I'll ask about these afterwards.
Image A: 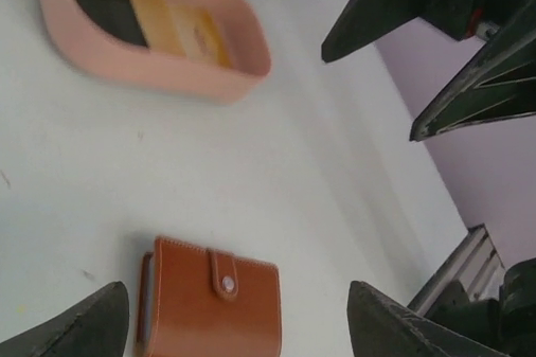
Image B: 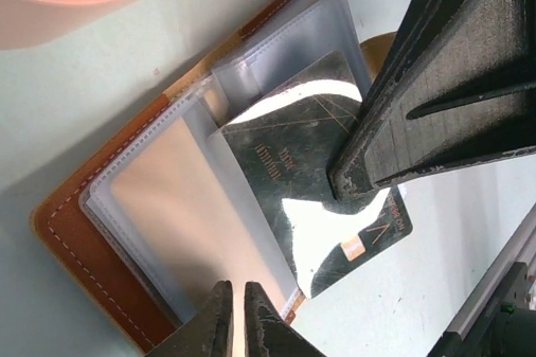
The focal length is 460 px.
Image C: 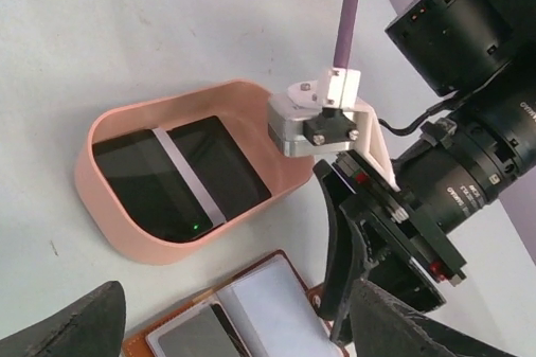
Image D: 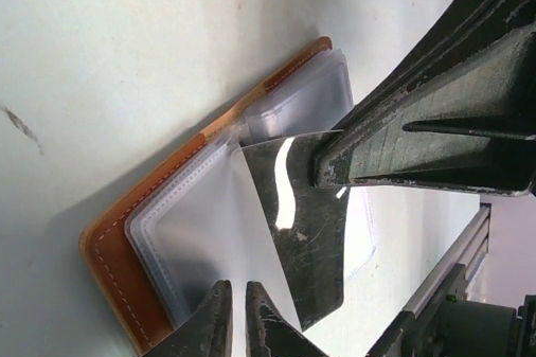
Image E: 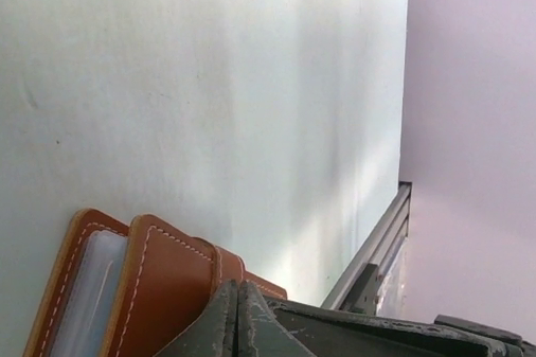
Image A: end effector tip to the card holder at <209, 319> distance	0.143 metres
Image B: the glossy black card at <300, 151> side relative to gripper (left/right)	right
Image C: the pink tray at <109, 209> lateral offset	left 0.076 metres
